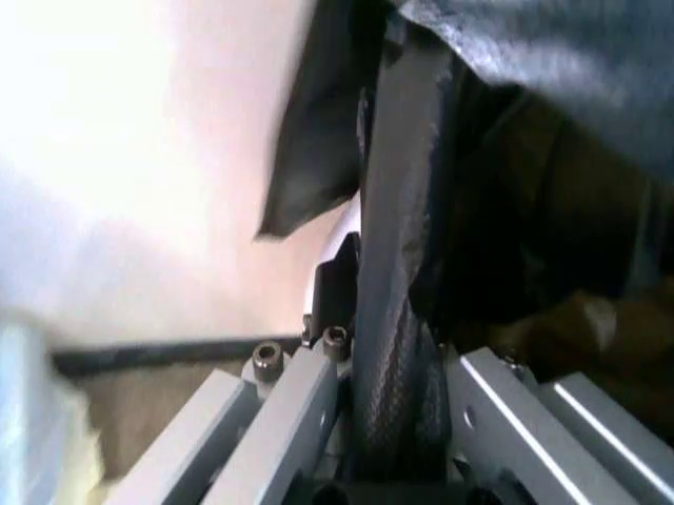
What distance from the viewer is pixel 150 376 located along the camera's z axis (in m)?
0.52

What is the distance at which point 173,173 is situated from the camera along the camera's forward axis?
0.29 metres

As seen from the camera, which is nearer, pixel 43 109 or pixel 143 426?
pixel 43 109

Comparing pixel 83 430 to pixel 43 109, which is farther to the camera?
pixel 83 430

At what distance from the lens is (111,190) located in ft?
0.95

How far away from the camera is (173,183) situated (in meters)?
0.30

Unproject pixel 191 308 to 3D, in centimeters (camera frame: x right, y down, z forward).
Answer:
(-18.9, 5.3, 44.5)

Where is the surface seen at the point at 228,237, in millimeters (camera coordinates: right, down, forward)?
(-113, -14, 361)

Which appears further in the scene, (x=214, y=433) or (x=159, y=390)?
(x=159, y=390)

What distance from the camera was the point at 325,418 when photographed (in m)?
0.08

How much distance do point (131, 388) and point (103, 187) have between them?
0.31 meters

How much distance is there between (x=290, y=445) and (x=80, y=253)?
0.36 metres

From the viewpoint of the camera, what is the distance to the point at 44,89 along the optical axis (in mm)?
223

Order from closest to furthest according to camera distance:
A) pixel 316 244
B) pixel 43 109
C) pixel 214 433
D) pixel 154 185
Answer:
pixel 214 433
pixel 43 109
pixel 154 185
pixel 316 244

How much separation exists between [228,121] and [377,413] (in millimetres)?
233

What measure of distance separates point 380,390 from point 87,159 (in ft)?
0.94

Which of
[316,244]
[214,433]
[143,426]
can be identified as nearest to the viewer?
[214,433]

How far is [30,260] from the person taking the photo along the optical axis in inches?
12.94

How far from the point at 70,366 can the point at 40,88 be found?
36.8 centimetres

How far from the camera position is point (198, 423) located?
71mm

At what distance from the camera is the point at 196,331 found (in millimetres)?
490

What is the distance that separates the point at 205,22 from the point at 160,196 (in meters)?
0.14

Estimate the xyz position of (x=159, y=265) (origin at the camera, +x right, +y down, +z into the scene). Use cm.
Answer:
(-19.2, 0.9, 37.1)
